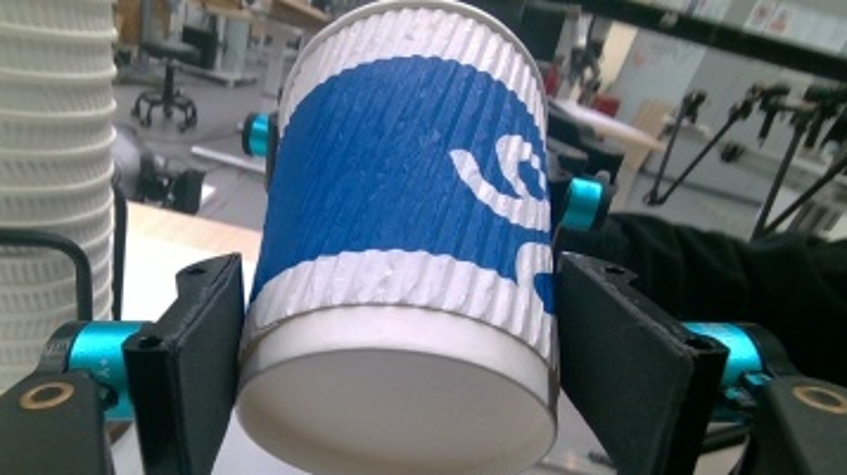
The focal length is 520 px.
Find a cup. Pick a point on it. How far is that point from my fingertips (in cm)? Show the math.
Where the fingertips would meet: pixel (397, 318), depth ≈ 11.4 cm
Cup: pixel (409, 214), depth ≈ 8.5 cm
Forward = object depth − fingertip depth = 8.5 − 11.4 = -2.9 cm
Right of the fingertips ≈ 0.0 cm
Down from the fingertips ≈ -1.9 cm
Total distance = √(forward² + right² + down²) = √((-2.9)² + 0.0² + (-1.9)²) = 3.5 cm
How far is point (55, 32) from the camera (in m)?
0.183
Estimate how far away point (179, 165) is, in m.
2.065
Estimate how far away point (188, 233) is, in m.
0.544
